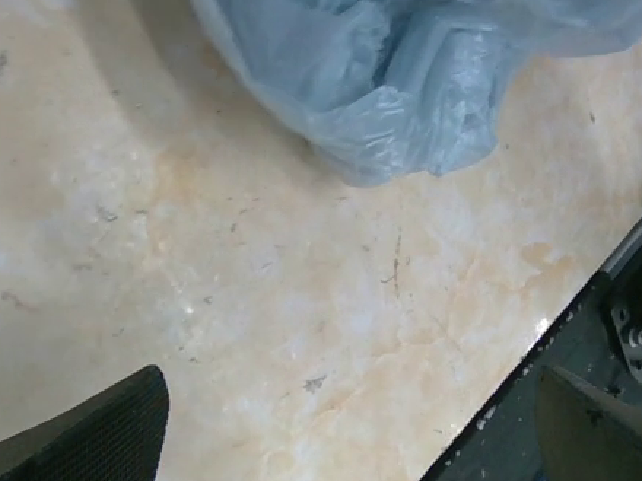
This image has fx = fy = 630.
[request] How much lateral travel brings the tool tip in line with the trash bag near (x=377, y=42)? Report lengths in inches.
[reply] right: 0.3 inches
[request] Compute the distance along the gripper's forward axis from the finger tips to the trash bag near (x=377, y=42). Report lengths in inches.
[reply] 4.4 inches
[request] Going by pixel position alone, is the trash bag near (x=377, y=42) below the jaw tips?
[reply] no
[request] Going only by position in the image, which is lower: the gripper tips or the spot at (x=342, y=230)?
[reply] the gripper tips
